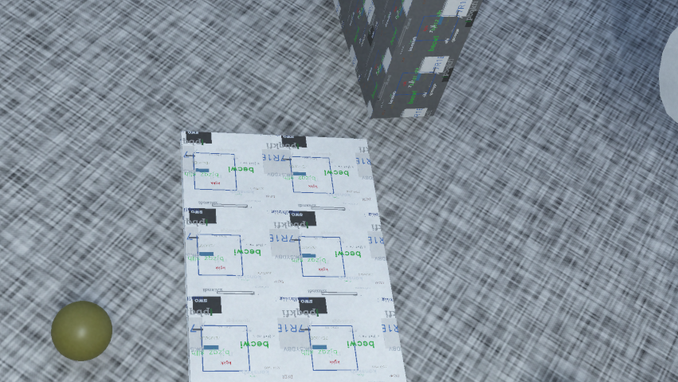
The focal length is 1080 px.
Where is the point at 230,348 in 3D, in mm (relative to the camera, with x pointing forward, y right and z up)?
(798, -80, -117)

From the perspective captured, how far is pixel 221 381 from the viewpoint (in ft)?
2.561

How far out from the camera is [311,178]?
90.9 centimetres

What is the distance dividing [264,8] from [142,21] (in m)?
0.119

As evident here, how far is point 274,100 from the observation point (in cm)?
96.9

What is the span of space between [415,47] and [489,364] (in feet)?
0.888

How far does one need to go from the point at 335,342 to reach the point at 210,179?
0.572 ft

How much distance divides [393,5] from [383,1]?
1.00 inches

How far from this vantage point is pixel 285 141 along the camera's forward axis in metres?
0.927

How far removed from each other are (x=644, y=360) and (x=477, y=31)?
0.373 metres

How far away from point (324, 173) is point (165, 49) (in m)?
0.194

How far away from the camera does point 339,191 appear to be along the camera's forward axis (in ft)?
2.974

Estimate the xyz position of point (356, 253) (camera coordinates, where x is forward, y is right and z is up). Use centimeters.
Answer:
(87.3, 1.4, -5.0)

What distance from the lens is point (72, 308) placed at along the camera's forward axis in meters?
0.759

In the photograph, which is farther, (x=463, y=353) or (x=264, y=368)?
(x=463, y=353)

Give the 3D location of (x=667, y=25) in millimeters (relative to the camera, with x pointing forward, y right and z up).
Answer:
(1148, 349, 176)

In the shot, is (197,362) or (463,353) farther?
(463,353)

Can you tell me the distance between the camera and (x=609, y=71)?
108.6 cm

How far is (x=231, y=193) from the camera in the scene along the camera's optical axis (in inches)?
34.73

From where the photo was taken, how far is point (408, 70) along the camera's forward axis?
3.066 feet
